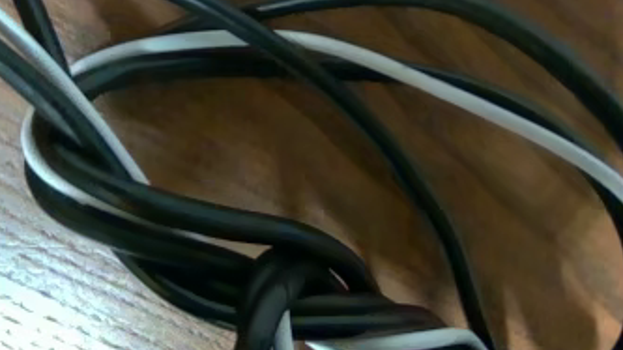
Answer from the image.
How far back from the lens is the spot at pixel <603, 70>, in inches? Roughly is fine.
6 inches.

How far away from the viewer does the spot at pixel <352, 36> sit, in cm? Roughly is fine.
13 centimetres.

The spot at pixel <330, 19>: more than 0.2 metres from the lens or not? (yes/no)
No.

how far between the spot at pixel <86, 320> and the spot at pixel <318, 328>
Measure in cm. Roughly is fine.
5 centimetres.

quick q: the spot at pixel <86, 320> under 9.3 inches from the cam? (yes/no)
Yes.

